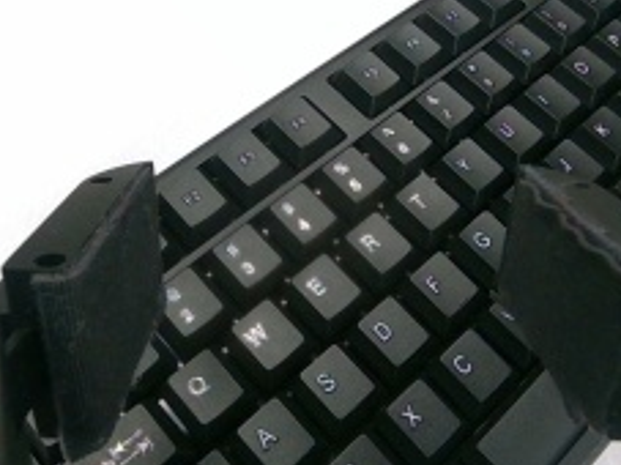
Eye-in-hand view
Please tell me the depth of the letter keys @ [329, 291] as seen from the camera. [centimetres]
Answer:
14.6 cm
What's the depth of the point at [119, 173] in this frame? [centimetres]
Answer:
10.3 cm
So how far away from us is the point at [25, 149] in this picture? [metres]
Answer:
0.182 m
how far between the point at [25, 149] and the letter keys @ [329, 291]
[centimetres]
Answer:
10.7 cm
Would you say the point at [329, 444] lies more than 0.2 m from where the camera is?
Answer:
No
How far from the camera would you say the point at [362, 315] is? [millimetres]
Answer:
148 mm
